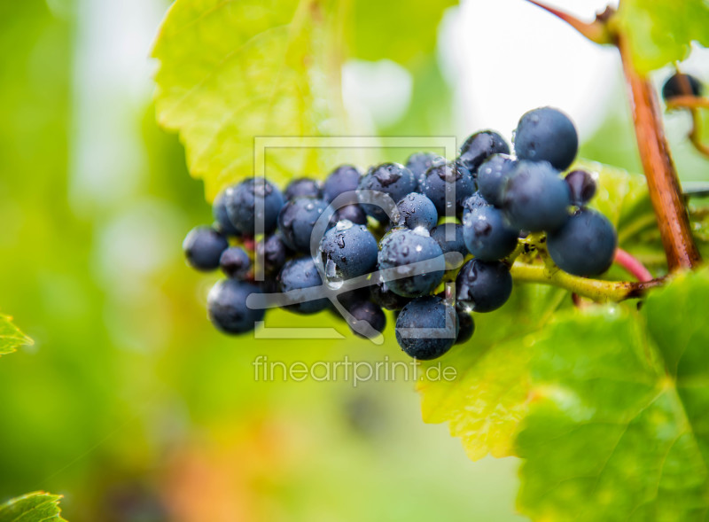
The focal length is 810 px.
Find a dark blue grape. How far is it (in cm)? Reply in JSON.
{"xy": [536, 198], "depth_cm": 14.9}
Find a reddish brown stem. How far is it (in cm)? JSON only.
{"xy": [659, 167], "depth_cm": 18.0}
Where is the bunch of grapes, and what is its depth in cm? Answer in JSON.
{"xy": [407, 235], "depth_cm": 16.4}
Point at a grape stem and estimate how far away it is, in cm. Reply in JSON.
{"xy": [582, 284], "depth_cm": 16.4}
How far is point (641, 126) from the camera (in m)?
0.186
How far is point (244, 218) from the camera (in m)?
0.194
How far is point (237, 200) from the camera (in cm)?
19.3
